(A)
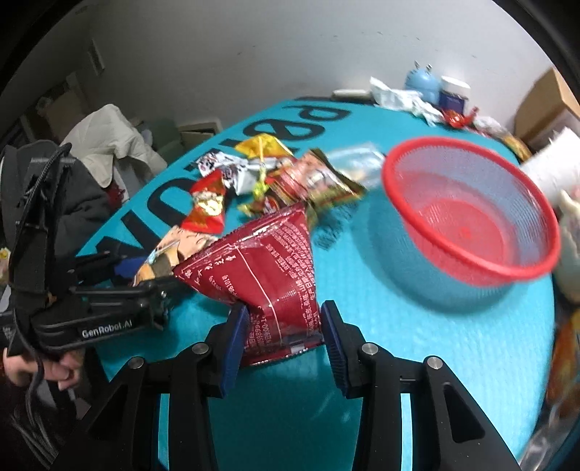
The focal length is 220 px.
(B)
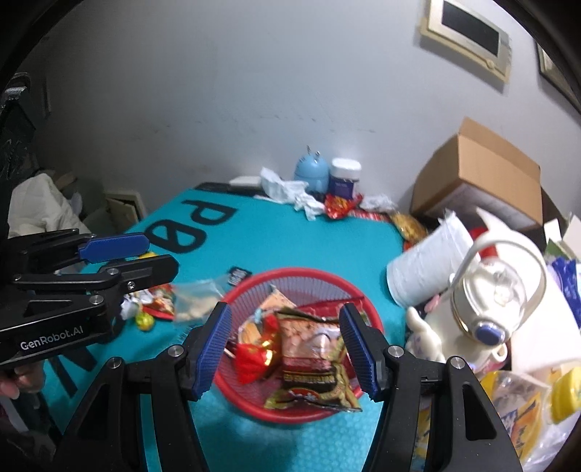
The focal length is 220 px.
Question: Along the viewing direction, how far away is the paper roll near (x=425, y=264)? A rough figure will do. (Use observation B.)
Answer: Maybe 24 cm.

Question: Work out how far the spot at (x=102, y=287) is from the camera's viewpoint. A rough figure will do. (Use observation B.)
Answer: I'd say 8 cm.

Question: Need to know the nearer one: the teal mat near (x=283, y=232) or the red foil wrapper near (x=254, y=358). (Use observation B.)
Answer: The red foil wrapper is nearer.

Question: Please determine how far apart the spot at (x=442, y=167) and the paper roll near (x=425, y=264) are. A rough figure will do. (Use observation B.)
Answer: I'd say 19 cm.

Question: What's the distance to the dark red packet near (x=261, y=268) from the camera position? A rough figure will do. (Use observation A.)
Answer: The depth is 12 cm.

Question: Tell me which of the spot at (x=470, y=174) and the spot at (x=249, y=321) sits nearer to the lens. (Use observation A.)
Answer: The closer one is the spot at (x=249, y=321).

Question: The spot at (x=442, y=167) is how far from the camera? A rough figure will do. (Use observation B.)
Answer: Somewhere near 30 cm.

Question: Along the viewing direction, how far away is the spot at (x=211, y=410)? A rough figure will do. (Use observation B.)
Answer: Somewhere near 19 cm.

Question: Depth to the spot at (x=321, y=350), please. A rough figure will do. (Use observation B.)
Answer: 14 cm from the camera.

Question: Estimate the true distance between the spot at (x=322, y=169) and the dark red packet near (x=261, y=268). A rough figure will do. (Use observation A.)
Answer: Roughly 10 cm in a straight line.

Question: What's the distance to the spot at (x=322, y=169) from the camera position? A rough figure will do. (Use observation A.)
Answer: Around 17 cm.

